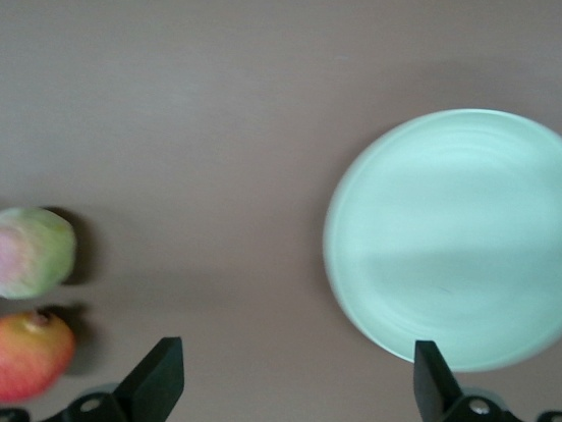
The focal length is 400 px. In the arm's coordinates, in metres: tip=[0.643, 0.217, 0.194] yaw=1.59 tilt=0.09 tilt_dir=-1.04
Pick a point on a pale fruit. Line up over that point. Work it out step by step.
Pale fruit: at (33, 252)
Where the gripper would land: (330, 240)
Offset right in the picture: about -0.240 m
Offset up in the picture: about 0.000 m
Picture right, in the arm's axes = (cos(yaw), sin(yaw)) = (cos(1.59), sin(1.59)) = (-0.019, 1.000)
Picture up, in the arm's axes = (-sin(yaw), cos(yaw)) = (-1.000, -0.019)
Move = offset right * picture right + offset up * picture up = -0.240 * (-0.019, 1.000) + 0.000 * (-1.000, -0.019) = (0.005, -0.240) m
Goal = tip + move = (0.643, 0.217) + (0.005, -0.240) = (0.648, -0.023) m
Length of the move = sqrt(0.005^2 + (-0.240)^2) = 0.240 m
Lined up to begin with (within 0.02 m)? 0.240 >= 0.02, so no
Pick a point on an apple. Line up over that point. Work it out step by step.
Apple: at (31, 353)
Where the gripper would land: (330, 240)
Offset right in the picture: about -0.261 m
Offset up in the picture: about -0.094 m
Picture right, in the arm's axes = (cos(yaw), sin(yaw)) = (cos(1.59), sin(1.59)) = (-0.019, 1.000)
Picture up, in the arm's axes = (-sin(yaw), cos(yaw)) = (-1.000, -0.019)
Move = offset right * picture right + offset up * picture up = -0.261 * (-0.019, 1.000) + (-0.094) * (-1.000, -0.019) = (0.099, -0.259) m
Goal = tip + move = (0.643, 0.217) + (0.099, -0.259) = (0.742, -0.042) m
Length of the move = sqrt(0.099^2 + (-0.259)^2) = 0.277 m
Lined up to begin with (within 0.02 m)? 0.277 >= 0.02, so no
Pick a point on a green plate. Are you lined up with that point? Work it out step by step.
Green plate: at (468, 234)
Where the gripper would land: (330, 240)
Offset right in the picture: about 0.120 m
Offset up in the picture: about 0.004 m
Picture right, in the arm's axes = (cos(yaw), sin(yaw)) = (cos(1.59), sin(1.59)) = (-0.019, 1.000)
Picture up, in the arm's axes = (-sin(yaw), cos(yaw)) = (-1.000, -0.019)
Move = offset right * picture right + offset up * picture up = 0.120 * (-0.019, 1.000) + 0.004 * (-1.000, -0.019) = (-0.006, 0.120) m
Goal = tip + move = (0.643, 0.217) + (-0.006, 0.120) = (0.637, 0.337) m
Length of the move = sqrt((-0.006)^2 + 0.120^2) = 0.120 m
Lined up (within 0.02 m)? 0.120 >= 0.02, so no
